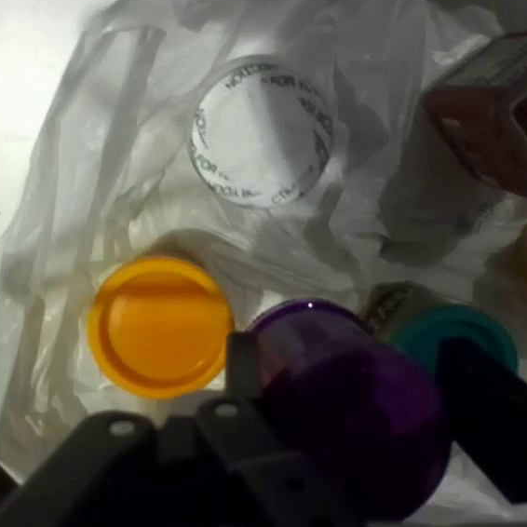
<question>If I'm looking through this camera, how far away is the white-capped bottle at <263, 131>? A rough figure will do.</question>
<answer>It's roughly 0.19m from the lens.</answer>
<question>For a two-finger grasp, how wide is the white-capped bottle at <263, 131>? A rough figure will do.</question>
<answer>Around 0.04m, I'd say.</answer>
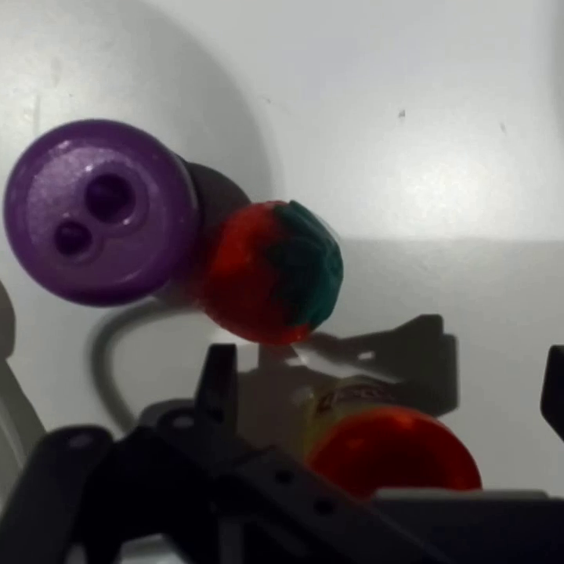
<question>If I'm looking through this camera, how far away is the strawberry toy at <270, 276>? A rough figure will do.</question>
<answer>It's roughly 0.15m from the lens.</answer>
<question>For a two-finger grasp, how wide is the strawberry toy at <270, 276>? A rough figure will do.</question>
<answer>Around 0.04m, I'd say.</answer>
